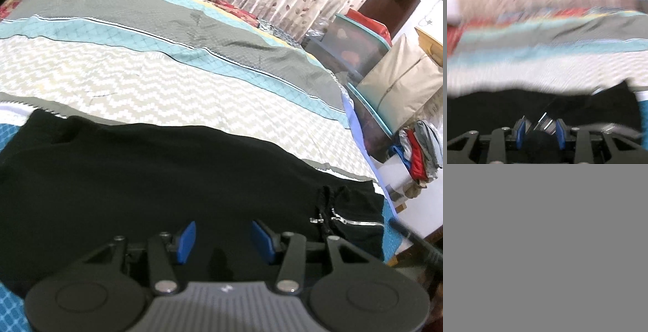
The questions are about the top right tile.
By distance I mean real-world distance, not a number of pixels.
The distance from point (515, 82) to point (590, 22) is 20 inches.
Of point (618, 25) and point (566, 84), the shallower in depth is point (566, 84).
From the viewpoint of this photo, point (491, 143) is 3 inches away.
